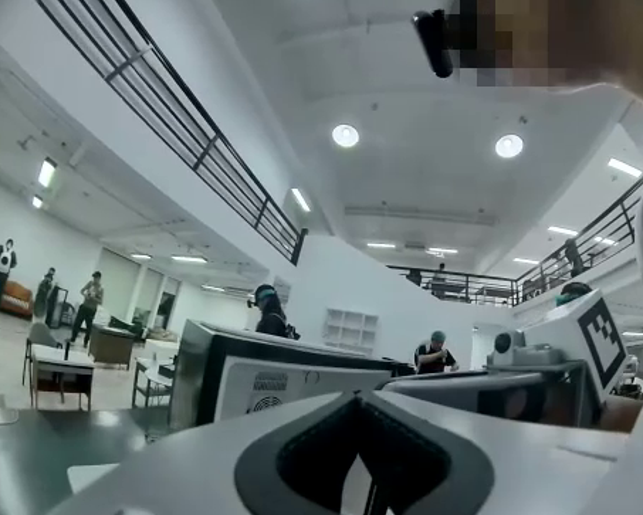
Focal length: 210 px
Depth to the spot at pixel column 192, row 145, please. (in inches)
Estimated at 104.7 inches.
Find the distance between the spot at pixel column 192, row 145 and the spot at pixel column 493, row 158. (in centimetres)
607.0 centimetres
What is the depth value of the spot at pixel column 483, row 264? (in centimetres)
Roughly 755.9 centimetres.
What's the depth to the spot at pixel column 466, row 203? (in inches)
Maybe 221.4 inches.
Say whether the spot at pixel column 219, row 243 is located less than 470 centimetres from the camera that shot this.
yep
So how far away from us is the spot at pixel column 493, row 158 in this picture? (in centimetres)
Somewhere near 404.6 centimetres.
